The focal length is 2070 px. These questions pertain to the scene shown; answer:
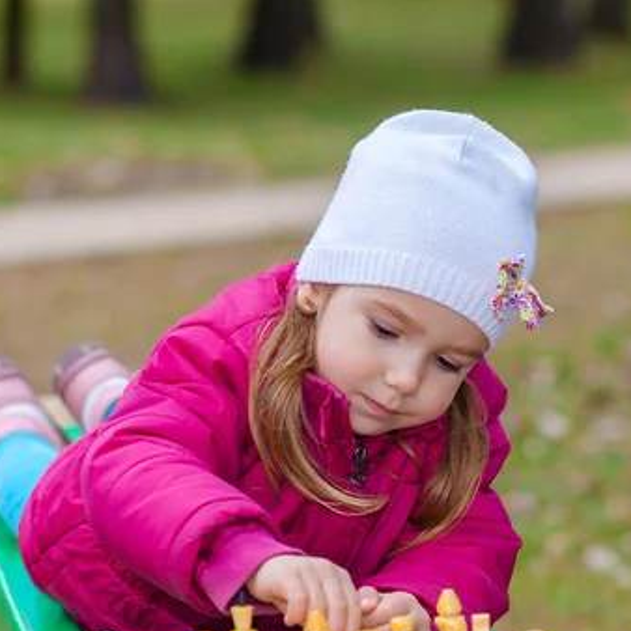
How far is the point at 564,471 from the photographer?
6.79 m

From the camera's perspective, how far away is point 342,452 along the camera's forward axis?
10.3 feet

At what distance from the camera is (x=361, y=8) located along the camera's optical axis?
30.5 m

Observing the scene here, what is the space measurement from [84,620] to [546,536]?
3.16 meters

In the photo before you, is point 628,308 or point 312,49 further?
point 312,49

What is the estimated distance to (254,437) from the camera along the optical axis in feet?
10.2

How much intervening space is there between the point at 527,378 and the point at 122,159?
229 inches

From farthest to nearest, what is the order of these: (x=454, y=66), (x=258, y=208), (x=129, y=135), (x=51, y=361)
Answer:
(x=454, y=66), (x=129, y=135), (x=258, y=208), (x=51, y=361)

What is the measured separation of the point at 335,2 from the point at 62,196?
19605 millimetres

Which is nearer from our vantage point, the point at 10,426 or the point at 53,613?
the point at 53,613

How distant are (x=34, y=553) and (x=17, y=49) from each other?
15.5 metres

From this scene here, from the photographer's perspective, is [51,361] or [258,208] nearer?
[51,361]

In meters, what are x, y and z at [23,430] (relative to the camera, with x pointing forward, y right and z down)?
(3.85, -0.54, 0.21)

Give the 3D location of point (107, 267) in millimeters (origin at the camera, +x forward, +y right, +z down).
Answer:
(10261, -1024, -233)

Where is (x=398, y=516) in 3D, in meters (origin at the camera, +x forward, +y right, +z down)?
(3.19, 0.13, 0.31)

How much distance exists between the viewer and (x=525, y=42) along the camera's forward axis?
69.3 feet

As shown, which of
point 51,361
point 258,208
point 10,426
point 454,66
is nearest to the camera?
point 10,426

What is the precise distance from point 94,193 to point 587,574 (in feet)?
24.0

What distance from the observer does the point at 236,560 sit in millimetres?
2832

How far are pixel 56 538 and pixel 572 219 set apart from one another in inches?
334

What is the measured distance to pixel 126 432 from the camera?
307cm

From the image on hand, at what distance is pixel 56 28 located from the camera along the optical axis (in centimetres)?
2606

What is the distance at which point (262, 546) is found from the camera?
2.84 m
